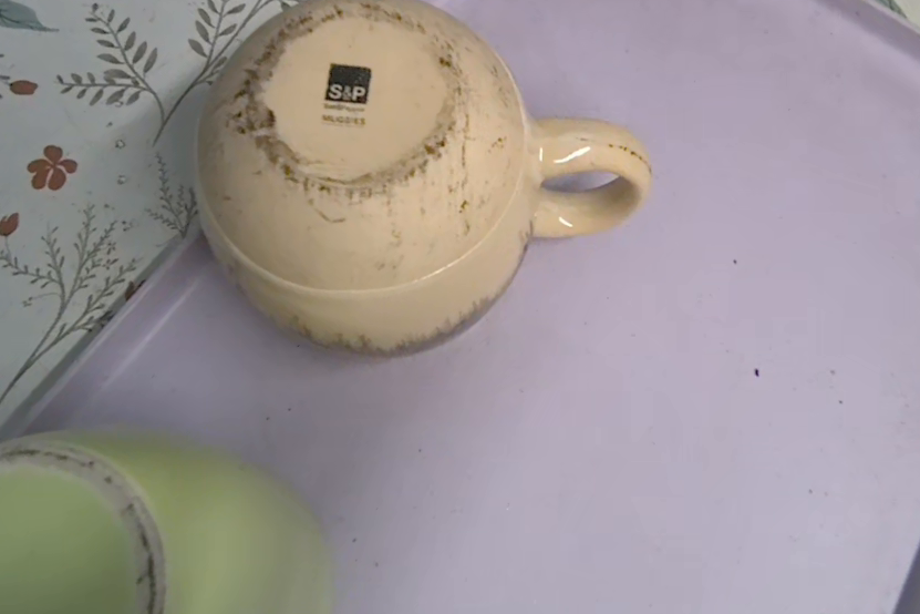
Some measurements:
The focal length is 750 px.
Q: If you crop this photo from the bottom edge upward, is the green mug at [62, 603] the last of the two to be cut away, compared with the beige mug at [379, 160]?
A: no
Q: In standard image coordinates, is the x value of the green mug at [62, 603] less than half the image width?
A: yes
Q: If the green mug at [62, 603] were pushed to the right in the image, would it end up nearer the photo's centre?
A: yes
Q: Sliding a ruler held flat across the picture from its bottom edge upward, which of the green mug at [62, 603] or the beige mug at [379, 160] does the ruler reach first?
A: the green mug
